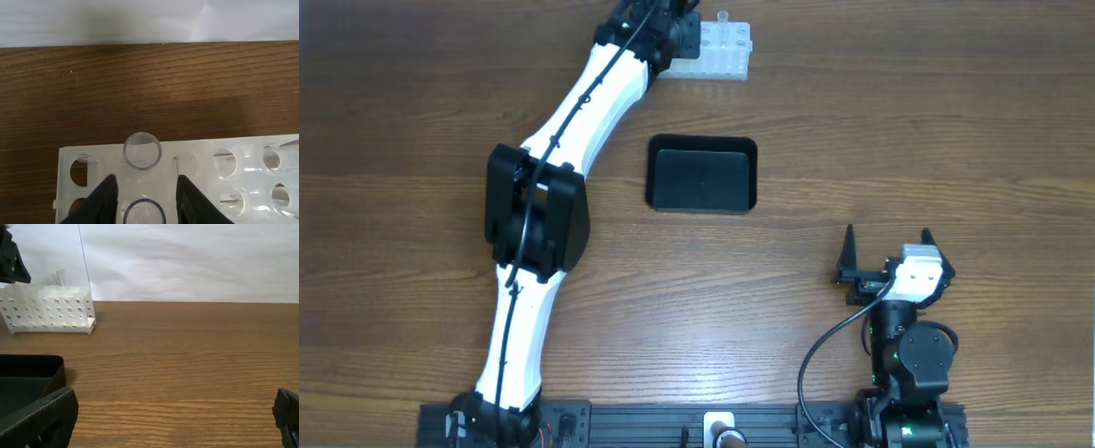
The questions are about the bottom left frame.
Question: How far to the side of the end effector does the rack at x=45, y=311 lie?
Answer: 0.272 m left, roughly.

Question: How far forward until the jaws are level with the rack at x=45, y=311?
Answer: About 0.314 m along the axis.

